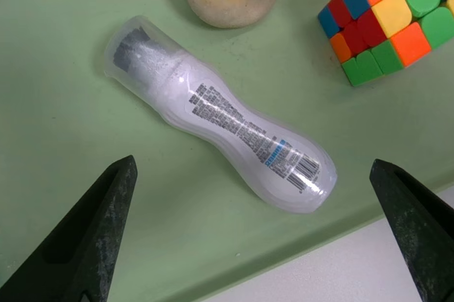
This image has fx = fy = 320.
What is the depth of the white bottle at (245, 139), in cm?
18.3
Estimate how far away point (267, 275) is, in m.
0.230
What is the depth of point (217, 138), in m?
0.183
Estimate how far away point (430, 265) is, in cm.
8.6
